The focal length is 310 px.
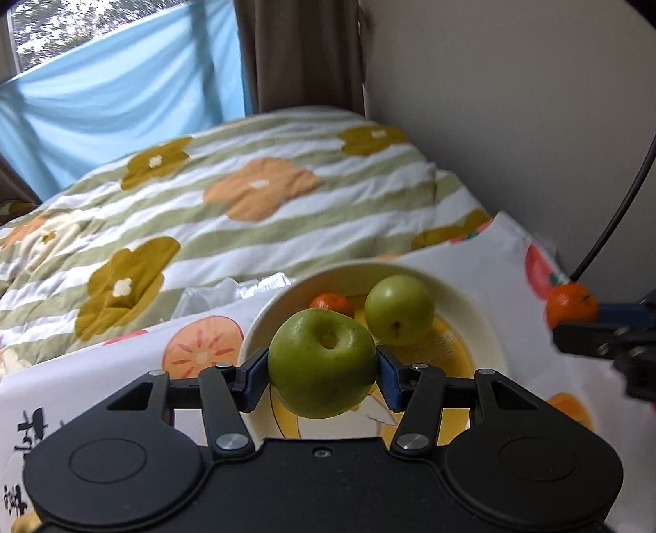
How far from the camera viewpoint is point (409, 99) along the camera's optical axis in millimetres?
938

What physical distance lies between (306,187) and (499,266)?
0.53 metres

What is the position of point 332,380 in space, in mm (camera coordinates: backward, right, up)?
(-113, 4, -37)

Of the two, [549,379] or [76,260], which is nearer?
[549,379]

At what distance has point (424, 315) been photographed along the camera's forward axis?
8.47 inches

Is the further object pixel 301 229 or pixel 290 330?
pixel 301 229

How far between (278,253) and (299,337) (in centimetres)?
47.3

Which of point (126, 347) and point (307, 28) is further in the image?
point (307, 28)

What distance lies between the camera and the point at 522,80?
1.655 ft

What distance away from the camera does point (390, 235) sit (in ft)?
1.91

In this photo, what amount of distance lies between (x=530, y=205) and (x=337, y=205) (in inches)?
20.80

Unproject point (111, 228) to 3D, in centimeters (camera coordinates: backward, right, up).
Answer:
(-68.4, -58.2, 15.4)

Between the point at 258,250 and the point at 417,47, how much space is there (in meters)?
0.88

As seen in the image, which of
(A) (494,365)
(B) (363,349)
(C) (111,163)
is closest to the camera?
(B) (363,349)

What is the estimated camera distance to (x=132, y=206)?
72.8 cm

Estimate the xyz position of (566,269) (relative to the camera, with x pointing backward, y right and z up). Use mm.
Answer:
(-606, 631, 39)

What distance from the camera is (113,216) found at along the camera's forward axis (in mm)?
715

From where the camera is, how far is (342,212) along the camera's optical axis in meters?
0.65

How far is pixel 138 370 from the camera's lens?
235 mm

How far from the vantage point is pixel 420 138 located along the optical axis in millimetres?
990

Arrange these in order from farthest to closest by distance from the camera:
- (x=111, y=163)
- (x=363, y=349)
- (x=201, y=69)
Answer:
(x=201, y=69) → (x=111, y=163) → (x=363, y=349)

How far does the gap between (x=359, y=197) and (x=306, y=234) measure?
0.17 meters

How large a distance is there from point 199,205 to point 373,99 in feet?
2.99
